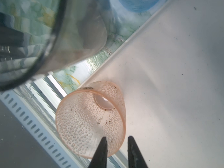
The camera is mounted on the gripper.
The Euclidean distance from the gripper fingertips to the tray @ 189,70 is 140 millimeters.
